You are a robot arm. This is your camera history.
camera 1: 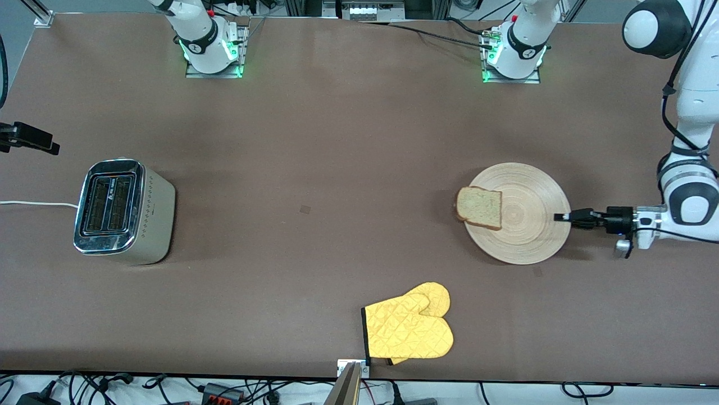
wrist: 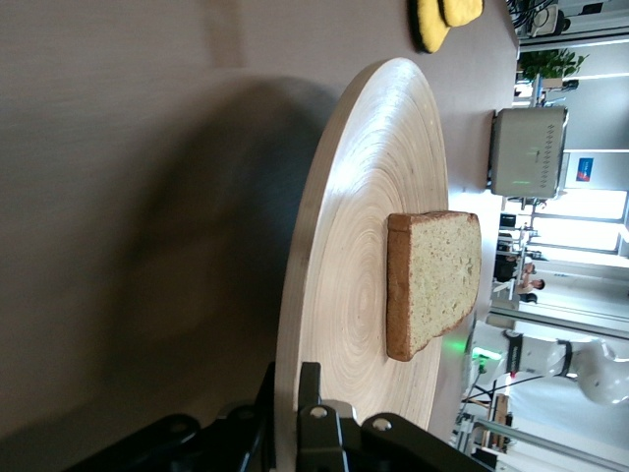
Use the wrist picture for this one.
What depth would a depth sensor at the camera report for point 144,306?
148 millimetres
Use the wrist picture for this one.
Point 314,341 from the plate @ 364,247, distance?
74 millimetres
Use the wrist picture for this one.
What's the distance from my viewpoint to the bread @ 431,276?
293 millimetres
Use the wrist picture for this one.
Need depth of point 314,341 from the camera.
193 millimetres
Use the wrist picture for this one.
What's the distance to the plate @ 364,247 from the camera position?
241 millimetres
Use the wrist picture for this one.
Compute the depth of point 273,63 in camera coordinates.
199 millimetres
